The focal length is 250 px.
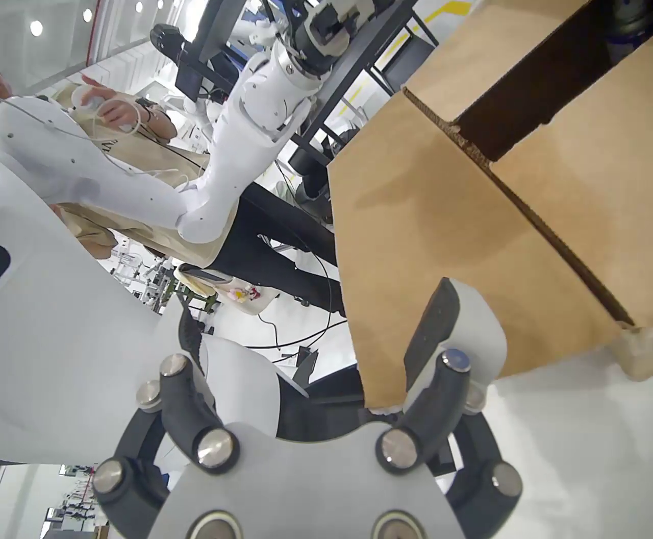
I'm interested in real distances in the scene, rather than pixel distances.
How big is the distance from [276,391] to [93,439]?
0.900ft

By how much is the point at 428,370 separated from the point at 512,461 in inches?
9.62

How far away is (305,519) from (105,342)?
342mm

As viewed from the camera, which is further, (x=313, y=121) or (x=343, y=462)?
(x=313, y=121)

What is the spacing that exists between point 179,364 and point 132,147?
81.8 cm

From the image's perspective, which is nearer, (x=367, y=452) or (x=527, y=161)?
(x=367, y=452)

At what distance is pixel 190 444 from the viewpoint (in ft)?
0.206

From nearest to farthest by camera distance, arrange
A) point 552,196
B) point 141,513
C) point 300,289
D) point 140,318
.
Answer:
point 141,513
point 552,196
point 140,318
point 300,289

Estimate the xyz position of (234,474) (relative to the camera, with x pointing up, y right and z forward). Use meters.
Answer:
(-0.049, -0.021, 0.060)

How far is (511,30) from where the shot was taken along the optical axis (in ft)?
0.531

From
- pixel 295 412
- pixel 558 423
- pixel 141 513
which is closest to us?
pixel 141 513

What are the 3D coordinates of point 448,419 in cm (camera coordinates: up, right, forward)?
(-3.7, 3.3, 6.2)

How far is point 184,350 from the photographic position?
84mm

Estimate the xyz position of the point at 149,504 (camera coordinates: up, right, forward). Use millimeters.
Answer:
(-58, -44, 60)

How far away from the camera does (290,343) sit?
1.583 m

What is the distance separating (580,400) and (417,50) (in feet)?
5.999

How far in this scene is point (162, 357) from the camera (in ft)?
0.267

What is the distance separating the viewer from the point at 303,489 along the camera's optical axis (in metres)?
0.059

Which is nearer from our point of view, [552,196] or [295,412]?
[552,196]

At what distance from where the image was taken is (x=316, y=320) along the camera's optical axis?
60.72 inches

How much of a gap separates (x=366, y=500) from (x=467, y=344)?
0.047m

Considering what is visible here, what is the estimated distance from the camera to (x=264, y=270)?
95.6 cm

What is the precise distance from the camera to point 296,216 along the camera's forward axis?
97.5cm
